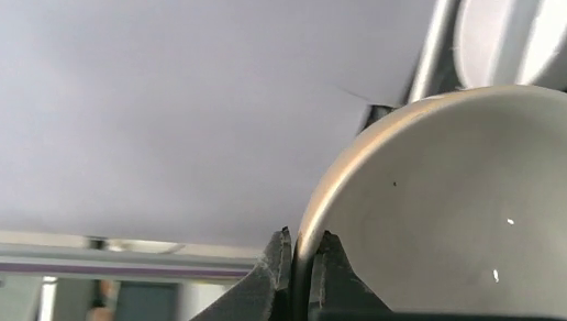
Of pixel (118,148) and pixel (411,238), the camera is farther from pixel (118,148).
The picture puts pixel (204,33) at a depth of 20.0 inches.
Along the camera's viewing axis, pixel (236,69) is 21.2 inches out.
From pixel (196,232) to pixel (118,148) it is 6.9 inches.
